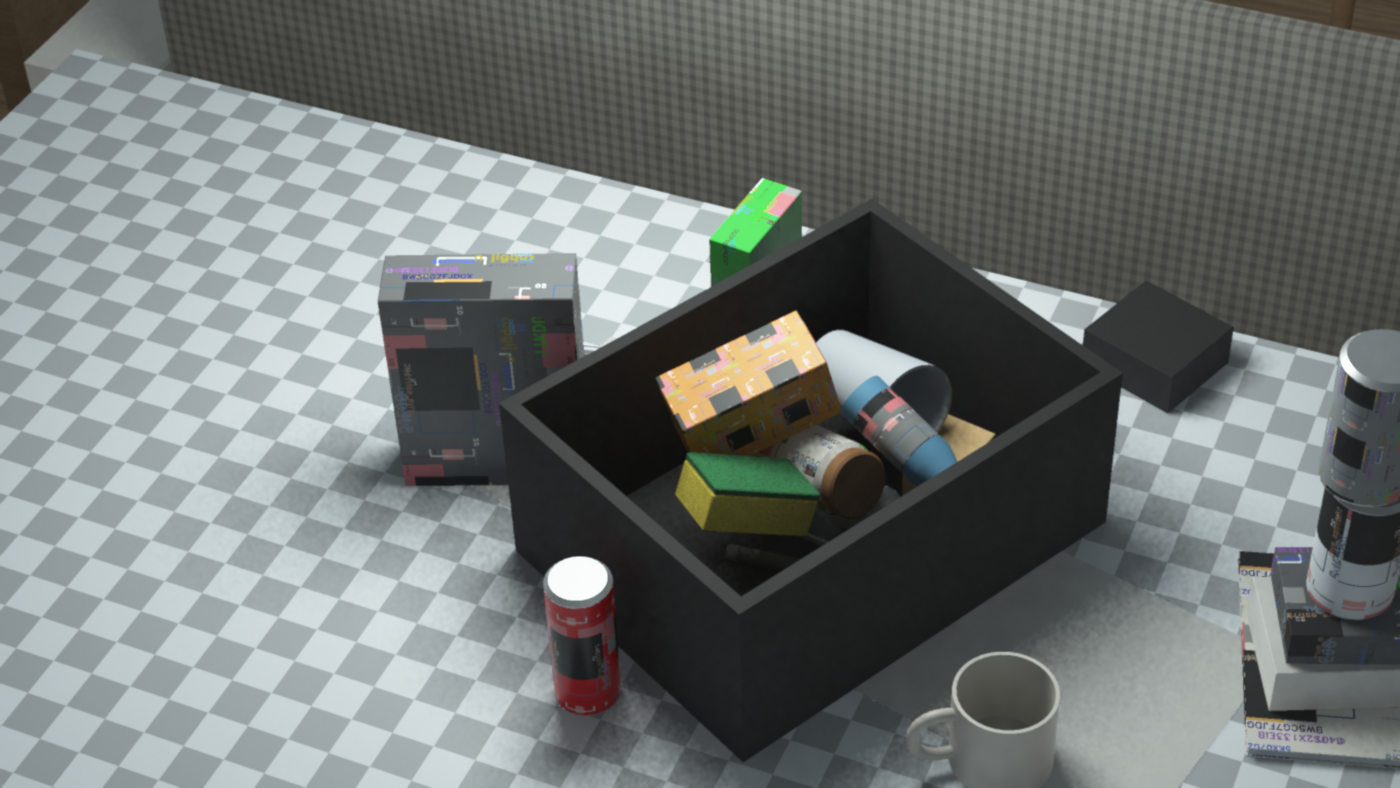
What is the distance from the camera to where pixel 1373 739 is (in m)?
1.937

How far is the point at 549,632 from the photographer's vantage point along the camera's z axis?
1943 millimetres

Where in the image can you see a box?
[471, 352]

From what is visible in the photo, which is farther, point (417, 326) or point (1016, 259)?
point (1016, 259)

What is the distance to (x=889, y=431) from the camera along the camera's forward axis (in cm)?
202.5

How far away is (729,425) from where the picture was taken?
6.604 feet

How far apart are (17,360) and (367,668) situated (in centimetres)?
52.8

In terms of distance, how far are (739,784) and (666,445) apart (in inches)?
13.73

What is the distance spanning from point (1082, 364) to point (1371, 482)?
11.40 inches

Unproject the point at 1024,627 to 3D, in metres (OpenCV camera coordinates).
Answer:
(0.264, 0.190, 2.046)

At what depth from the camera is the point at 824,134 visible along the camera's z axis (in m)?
2.571

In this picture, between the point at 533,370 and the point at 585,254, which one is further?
the point at 585,254

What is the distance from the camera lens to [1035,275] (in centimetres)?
257.8

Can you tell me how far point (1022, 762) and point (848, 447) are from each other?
0.297 m

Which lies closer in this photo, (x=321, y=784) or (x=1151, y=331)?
(x=321, y=784)

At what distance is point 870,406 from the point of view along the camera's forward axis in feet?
6.669

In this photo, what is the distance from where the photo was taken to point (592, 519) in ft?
6.461

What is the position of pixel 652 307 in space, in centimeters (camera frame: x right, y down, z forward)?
(-4.4, -8.1, 235.4)

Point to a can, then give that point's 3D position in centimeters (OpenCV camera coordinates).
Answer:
[1355, 558], at (48.9, 12.3, 187.7)
